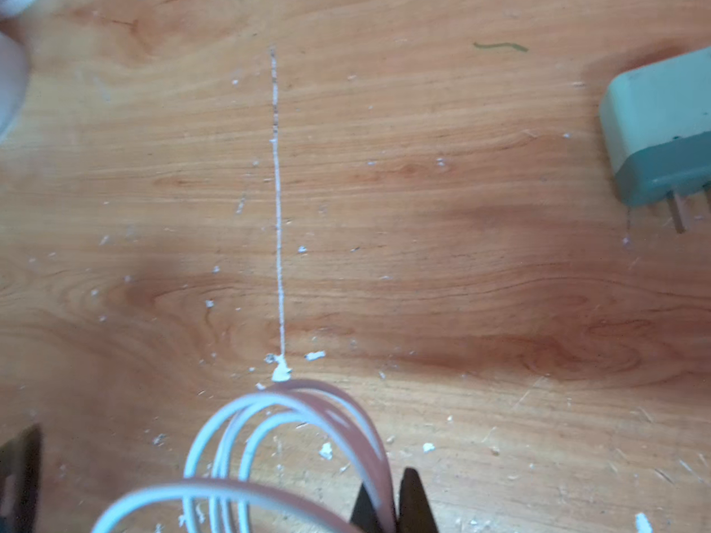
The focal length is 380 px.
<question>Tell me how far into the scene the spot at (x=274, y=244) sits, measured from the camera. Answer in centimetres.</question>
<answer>21.6 cm</answer>
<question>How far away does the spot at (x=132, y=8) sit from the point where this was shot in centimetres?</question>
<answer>29.1 cm</answer>
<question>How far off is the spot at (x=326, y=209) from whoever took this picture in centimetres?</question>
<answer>20.7 cm</answer>
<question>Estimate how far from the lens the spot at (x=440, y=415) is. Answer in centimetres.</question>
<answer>16.8 cm</answer>
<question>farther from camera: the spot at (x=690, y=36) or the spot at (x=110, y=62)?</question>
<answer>the spot at (x=110, y=62)</answer>
